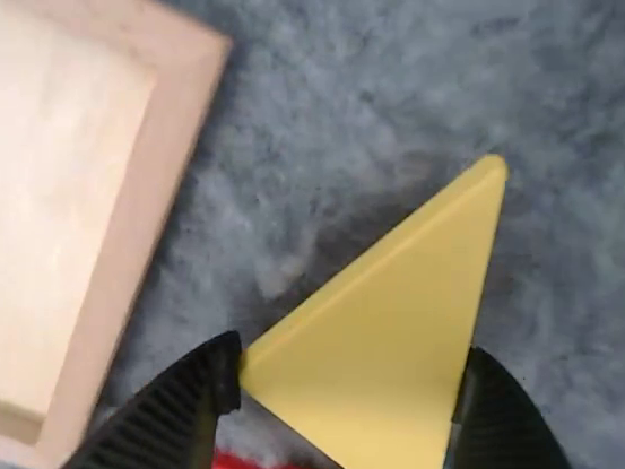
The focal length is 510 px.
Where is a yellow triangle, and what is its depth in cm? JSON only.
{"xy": [359, 370], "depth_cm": 10.9}
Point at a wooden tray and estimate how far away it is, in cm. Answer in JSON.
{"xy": [66, 104], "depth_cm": 10.1}
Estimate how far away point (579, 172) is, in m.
0.11
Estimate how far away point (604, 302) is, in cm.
12.0
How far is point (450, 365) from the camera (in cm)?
10.8
